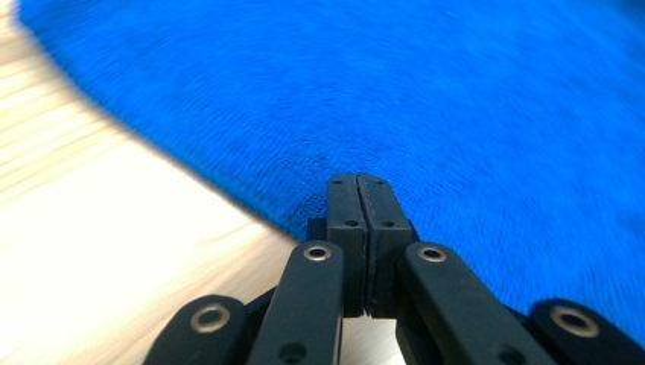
Q: how far is pixel x=537, y=149 from pixel x=414, y=61 in real life
A: Approximately 8.3 centimetres
Q: Locate the blue cloth and estimate the distance from the camera (cm).
A: x=425, y=98, 18.1 centimetres
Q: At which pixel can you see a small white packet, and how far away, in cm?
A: I don't see any small white packet in this image.
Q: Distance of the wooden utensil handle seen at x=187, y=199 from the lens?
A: There isn't a wooden utensil handle in this view.
